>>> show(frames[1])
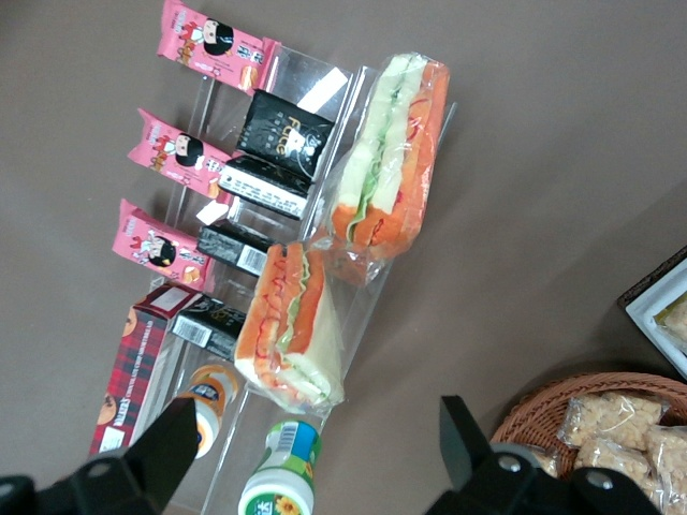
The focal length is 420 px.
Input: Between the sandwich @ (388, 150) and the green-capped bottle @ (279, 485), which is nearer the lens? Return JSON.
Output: {"answer": "sandwich"}
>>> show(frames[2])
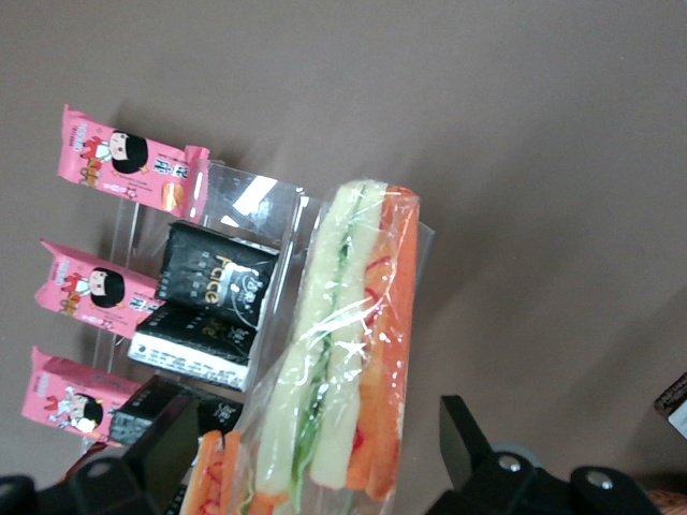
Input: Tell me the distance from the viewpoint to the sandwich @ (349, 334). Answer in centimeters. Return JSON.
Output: {"answer_cm": 16.4}
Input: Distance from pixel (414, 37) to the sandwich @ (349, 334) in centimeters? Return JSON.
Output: {"answer_cm": 28.8}
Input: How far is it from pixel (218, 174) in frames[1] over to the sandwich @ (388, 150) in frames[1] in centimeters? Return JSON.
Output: {"answer_cm": 23.0}
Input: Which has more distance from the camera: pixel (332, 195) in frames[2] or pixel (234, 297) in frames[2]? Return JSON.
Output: {"answer": "pixel (234, 297) in frames[2]"}
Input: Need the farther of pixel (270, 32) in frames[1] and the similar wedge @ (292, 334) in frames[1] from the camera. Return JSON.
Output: {"answer": "pixel (270, 32) in frames[1]"}
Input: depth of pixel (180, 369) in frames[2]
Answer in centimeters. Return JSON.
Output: {"answer_cm": 25.0}
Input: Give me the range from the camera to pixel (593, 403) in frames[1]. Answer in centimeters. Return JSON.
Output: {"answer_cm": 46.3}
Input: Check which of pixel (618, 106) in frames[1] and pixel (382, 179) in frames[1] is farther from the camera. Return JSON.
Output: {"answer": "pixel (618, 106) in frames[1]"}
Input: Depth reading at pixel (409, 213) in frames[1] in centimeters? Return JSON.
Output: {"answer_cm": 22.8}
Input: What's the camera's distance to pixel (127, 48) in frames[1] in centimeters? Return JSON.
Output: {"answer_cm": 45.4}
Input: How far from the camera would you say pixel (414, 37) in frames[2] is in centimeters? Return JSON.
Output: {"answer_cm": 34.6}
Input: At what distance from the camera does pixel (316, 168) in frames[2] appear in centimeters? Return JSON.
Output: {"answer_cm": 36.9}
